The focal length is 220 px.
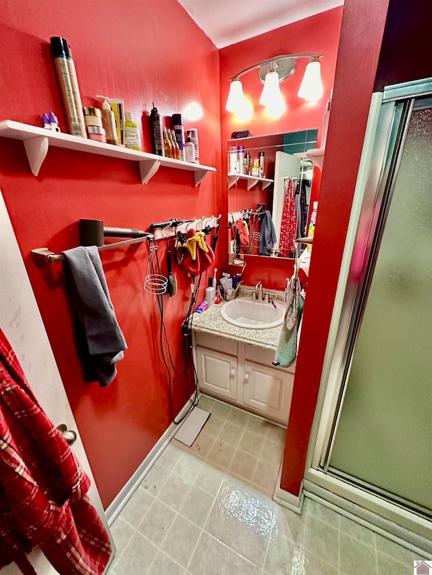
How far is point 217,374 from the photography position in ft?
5.98

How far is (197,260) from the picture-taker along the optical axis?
151 cm

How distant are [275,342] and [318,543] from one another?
1.03 metres

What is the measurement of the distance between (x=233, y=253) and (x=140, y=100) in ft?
4.07

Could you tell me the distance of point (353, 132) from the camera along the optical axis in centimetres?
68

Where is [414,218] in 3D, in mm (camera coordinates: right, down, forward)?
(686, -240, 776)

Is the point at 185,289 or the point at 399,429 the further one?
the point at 185,289

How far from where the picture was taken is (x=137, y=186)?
1131 millimetres

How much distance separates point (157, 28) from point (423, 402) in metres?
2.16

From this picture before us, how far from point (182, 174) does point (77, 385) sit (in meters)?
1.29

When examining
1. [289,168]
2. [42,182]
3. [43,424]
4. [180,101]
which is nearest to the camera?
[43,424]

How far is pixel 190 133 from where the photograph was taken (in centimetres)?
136

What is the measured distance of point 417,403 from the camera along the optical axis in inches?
39.2

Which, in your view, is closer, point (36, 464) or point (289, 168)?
point (36, 464)

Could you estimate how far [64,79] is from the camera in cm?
74

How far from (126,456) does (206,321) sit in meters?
0.94

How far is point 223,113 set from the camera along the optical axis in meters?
1.72

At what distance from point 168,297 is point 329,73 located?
170 cm

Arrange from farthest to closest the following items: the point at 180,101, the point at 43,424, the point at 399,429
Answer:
the point at 180,101
the point at 399,429
the point at 43,424

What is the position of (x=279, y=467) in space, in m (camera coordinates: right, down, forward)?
(0.43, 1.21, 1.50)

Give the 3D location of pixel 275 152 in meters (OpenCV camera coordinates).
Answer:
(0.44, -1.01, 1.68)

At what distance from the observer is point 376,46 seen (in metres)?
0.59

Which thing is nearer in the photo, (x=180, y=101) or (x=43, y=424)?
(x=43, y=424)
